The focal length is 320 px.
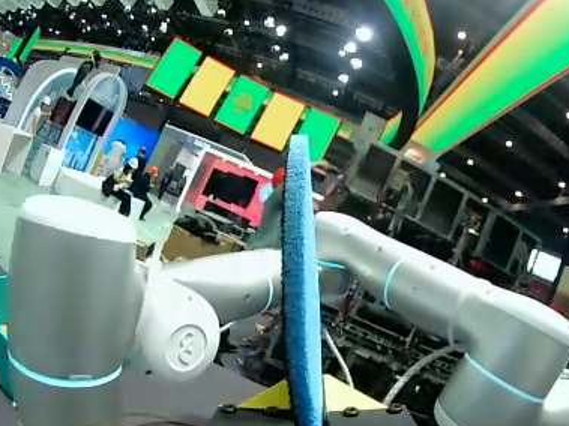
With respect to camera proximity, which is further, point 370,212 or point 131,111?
point 131,111

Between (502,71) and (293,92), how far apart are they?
4.749 m

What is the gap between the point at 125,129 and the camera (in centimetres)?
648.5

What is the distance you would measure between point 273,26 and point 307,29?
76.6 centimetres

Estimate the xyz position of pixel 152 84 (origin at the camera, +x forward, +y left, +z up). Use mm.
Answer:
(6699, 3181, 3119)

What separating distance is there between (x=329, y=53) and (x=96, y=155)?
16.748 feet

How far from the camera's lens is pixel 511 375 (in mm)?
222

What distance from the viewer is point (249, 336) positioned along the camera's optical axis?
3.145 metres

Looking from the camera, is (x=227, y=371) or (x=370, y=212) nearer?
(x=227, y=371)

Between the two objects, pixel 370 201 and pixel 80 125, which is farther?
pixel 80 125

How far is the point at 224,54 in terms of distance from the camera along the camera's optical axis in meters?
7.164

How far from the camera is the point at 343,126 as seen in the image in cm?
726.8

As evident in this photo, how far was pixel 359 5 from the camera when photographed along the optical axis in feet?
13.941

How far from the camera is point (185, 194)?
22.136 ft

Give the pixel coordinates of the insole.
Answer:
[304,354]

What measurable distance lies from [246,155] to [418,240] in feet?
17.532

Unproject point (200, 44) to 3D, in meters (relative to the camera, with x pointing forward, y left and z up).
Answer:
(7.013, 2.197, 4.279)

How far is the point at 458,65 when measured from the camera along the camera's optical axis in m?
4.756
